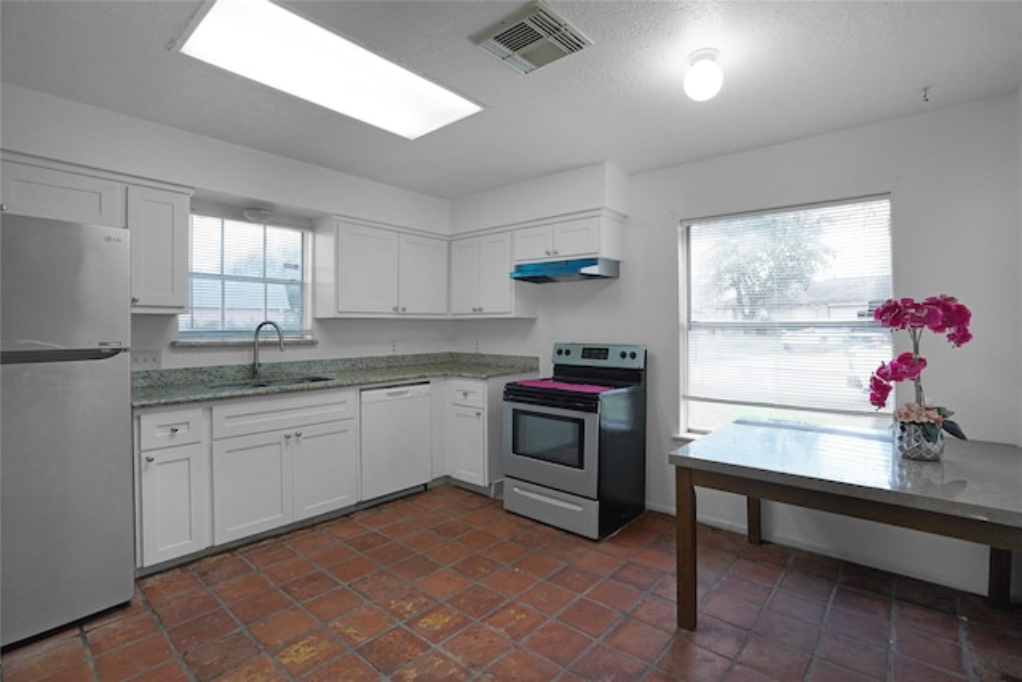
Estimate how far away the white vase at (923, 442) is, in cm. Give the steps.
Edges: (896, 442), (944, 442)
Real span ~ 19.3 cm
Span in pixels = 944 - 896 = 48 px
Focal length ~ 500 px
Distance from the camera = focal length * real span / span in pixels = 500 * 19.3 / 48 = 201.0 cm
